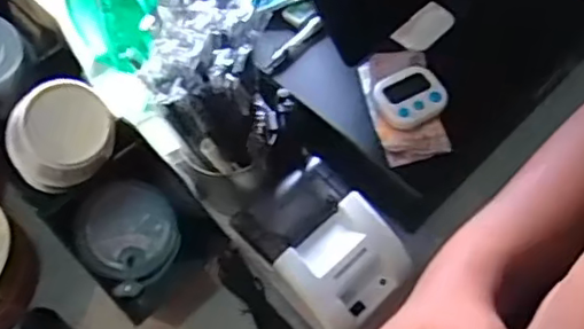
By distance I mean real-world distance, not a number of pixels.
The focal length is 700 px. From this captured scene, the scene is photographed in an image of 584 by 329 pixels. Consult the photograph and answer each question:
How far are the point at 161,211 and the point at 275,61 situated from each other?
0.22m

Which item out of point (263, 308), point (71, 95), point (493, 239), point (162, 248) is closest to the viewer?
point (493, 239)

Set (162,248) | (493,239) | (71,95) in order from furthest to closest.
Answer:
(162,248) → (71,95) → (493,239)

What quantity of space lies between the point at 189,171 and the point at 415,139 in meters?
0.23

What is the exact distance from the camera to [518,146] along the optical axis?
2.659 feet

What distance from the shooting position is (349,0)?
2.347ft

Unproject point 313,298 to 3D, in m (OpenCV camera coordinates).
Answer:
(0.021, 0.125, 0.664)

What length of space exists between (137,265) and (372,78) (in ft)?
0.98

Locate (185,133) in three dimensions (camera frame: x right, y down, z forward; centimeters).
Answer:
(-9.7, -2.9, 64.9)

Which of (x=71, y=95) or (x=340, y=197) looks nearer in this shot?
(x=71, y=95)

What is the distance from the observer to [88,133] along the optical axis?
1.553ft

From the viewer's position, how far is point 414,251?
72.7 cm

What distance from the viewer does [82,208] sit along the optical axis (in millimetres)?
638

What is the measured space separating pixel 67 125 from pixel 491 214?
27.8cm

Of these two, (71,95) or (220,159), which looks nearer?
(71,95)

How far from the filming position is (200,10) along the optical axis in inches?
24.93

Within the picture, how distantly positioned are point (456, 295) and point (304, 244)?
340mm

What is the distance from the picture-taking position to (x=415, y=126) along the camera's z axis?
2.295ft

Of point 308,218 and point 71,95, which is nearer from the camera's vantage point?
point 71,95

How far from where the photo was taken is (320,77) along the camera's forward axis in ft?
2.74

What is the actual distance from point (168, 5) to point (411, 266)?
34.7 cm

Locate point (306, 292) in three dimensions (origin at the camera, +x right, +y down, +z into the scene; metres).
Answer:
(0.015, 0.119, 0.665)

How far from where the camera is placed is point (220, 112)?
2.150ft
